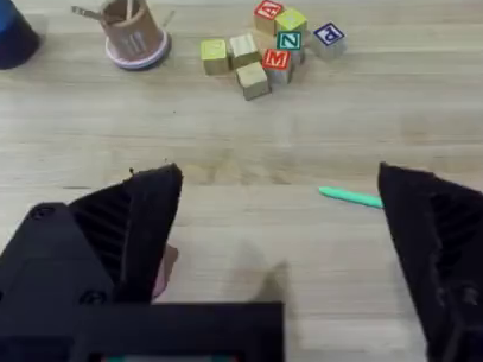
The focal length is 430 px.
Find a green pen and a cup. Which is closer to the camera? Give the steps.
Green pen: at (357, 197), depth ≈ 45.5 cm
Cup: at (138, 40), depth ≈ 52.4 cm
Depths: 45.5 < 52.4
Answer: green pen
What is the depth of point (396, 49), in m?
0.559
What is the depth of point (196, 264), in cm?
43.4
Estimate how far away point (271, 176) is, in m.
0.478
